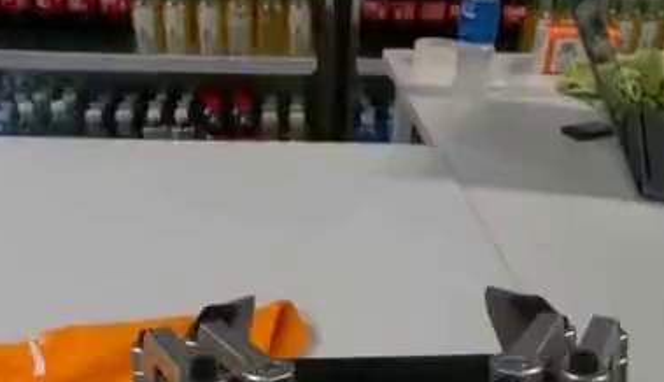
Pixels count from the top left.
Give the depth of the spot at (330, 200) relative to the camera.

Roughly 0.604 m.

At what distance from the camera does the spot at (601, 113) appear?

Roughly 0.927 m.

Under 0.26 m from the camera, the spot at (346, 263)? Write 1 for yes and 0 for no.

0

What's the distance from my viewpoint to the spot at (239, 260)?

Roughly 0.498 m.

